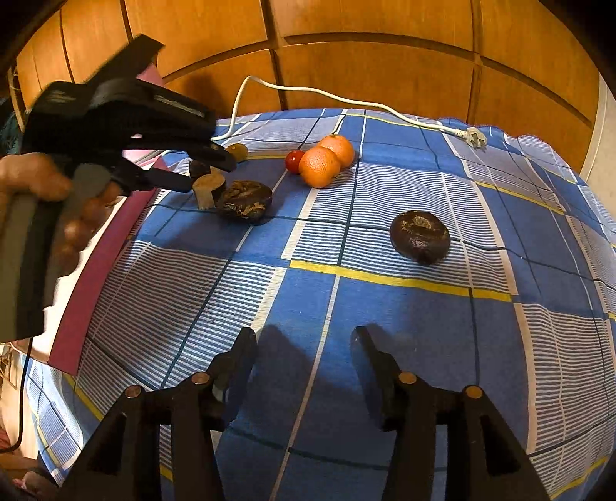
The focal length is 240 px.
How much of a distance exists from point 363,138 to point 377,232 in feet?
0.586

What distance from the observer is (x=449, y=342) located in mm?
111

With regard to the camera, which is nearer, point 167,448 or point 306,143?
point 167,448

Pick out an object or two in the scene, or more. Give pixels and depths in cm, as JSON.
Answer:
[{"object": "plug", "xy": [476, 137], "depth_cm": 24.5}]

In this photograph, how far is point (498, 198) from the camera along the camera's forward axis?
0.183 meters

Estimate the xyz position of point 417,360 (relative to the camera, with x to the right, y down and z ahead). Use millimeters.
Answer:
(60, 48, 108)

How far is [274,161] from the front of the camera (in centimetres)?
25.6

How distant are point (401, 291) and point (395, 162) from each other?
0.168 metres

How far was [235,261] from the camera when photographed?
0.546 ft

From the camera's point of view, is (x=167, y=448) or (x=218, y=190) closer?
(x=167, y=448)

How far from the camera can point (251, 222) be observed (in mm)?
185

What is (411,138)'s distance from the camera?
27.0 cm

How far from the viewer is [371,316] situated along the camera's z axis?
12.8 centimetres

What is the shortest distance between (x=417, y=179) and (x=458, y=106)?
294mm

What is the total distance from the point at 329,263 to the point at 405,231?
0.180 ft

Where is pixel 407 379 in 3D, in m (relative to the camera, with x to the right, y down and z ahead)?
(0.037, 0.039, 0.072)

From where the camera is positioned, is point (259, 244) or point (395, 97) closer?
point (259, 244)

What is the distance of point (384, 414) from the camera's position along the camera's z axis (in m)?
0.063
